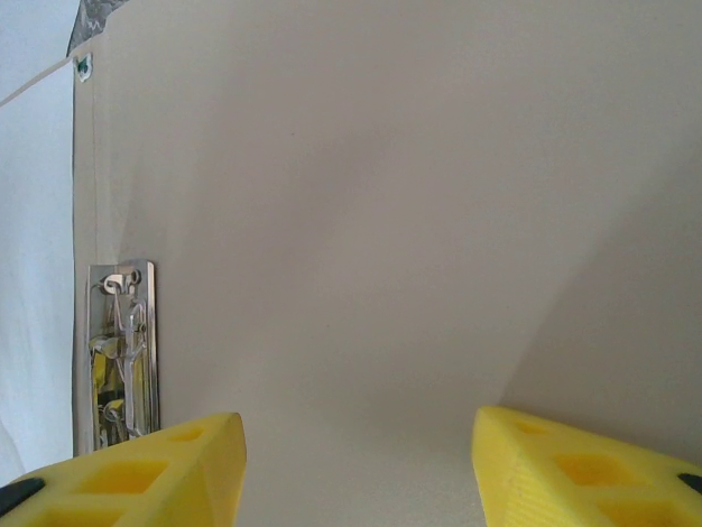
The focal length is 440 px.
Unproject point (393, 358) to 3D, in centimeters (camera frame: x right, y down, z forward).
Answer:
(1.1, 2.4, 11.1)

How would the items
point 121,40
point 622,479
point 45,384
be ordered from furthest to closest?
point 45,384, point 121,40, point 622,479

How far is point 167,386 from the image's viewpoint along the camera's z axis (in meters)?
0.167

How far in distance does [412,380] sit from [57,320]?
20.3 centimetres

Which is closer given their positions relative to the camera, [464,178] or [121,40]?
[464,178]

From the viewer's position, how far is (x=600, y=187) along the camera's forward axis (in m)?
0.085

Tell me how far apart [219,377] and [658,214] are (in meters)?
0.133

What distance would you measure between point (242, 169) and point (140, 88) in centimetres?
7.8

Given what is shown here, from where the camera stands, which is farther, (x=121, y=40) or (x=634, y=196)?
(x=121, y=40)

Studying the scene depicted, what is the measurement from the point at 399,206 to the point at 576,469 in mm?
67

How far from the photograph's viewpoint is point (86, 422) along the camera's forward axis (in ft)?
0.671

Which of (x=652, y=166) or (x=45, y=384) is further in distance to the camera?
(x=45, y=384)

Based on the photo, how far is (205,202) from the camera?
0.513 ft

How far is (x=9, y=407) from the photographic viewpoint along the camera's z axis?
26.0 cm

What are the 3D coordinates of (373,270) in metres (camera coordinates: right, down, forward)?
(0.006, 0.002, 0.115)

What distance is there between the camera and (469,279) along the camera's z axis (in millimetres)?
100

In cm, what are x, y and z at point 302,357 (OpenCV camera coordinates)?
(-1.4, 2.7, 12.8)

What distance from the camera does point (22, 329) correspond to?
0.825ft

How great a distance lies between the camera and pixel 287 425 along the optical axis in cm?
13.1

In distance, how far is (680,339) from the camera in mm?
77

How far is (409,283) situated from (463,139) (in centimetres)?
3.6

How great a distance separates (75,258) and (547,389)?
21.7cm

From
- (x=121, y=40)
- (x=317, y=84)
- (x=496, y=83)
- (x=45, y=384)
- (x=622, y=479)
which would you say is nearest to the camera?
(x=622, y=479)
